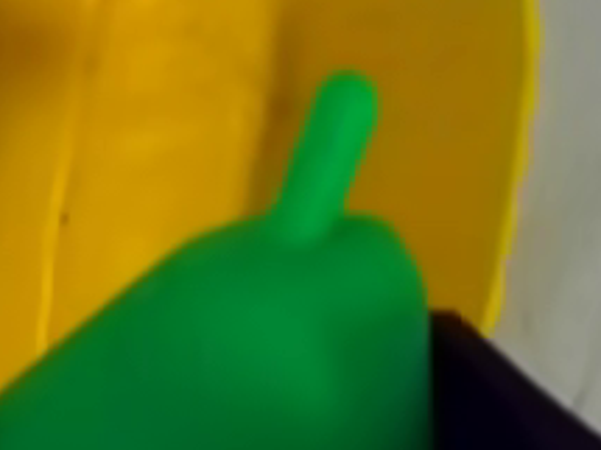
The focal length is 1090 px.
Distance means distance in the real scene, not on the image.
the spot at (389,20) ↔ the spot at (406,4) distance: 1.0 cm
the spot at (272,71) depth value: 31.9 cm
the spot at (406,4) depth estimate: 27.0 cm
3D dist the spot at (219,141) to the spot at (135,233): 3.7 cm
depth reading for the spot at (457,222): 25.8 cm
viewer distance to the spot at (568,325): 36.6 cm
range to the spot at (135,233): 31.9 cm
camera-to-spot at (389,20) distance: 27.9 cm
